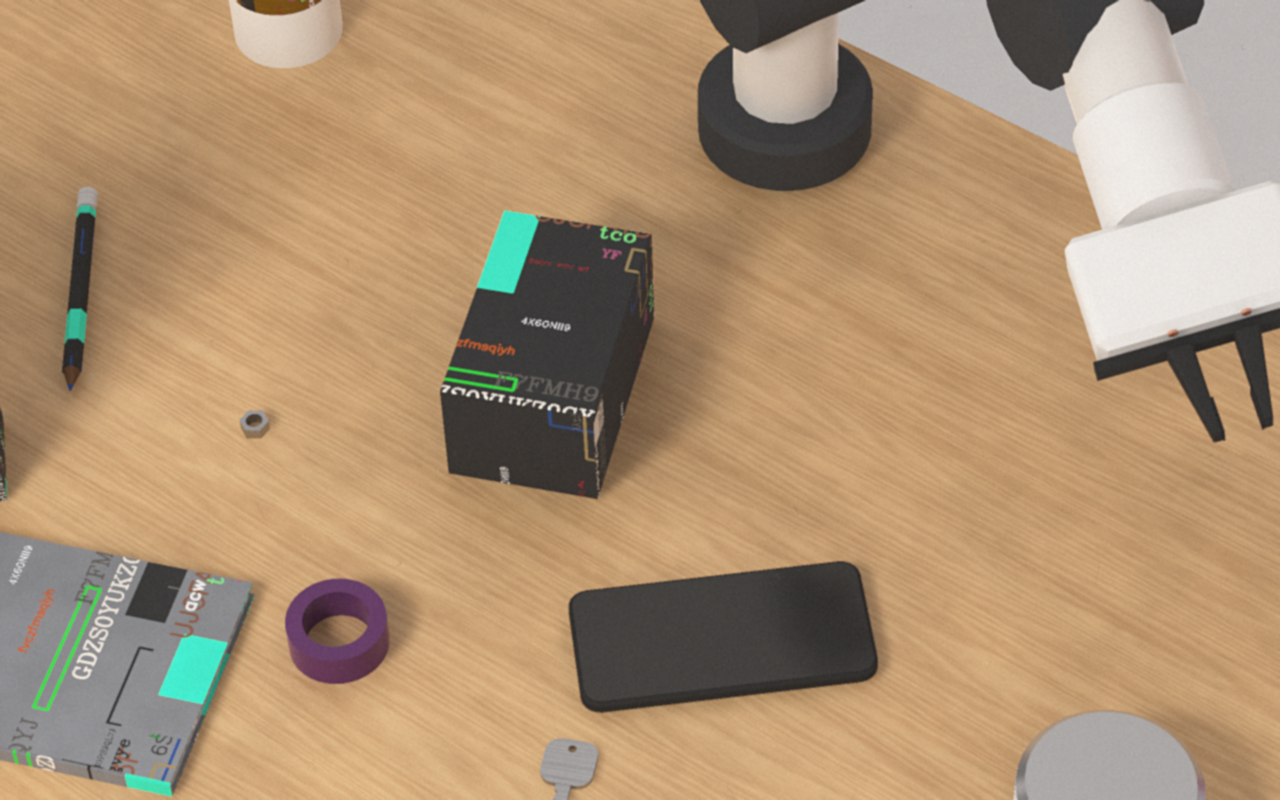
Question: The box @ (548, 354) — depth?
Answer: 5.6 feet

Question: The phone @ (721, 636) — depth?
Answer: 5.4 feet

Question: Please tell me the depth of the pencil @ (79, 285) as seen from the camera.
Answer: 5.9 feet

Question: Work out how far the nut @ (254, 418) is from the camera's viewpoint.
Answer: 5.8 feet

Question: Along the viewing direction, how far away is the surface at (1221, 668)?
Answer: 5.4 feet

Question: From where this photo was taken, how far away is the surface at (697, 641)?
Answer: 5.4 feet

Question: Work out how far the nut @ (254, 418) is from the pencil @ (79, 285).
Answer: 0.4 feet

Question: What's the z-distance of the surface at (15, 617) from the camera?
Answer: 5.5 feet

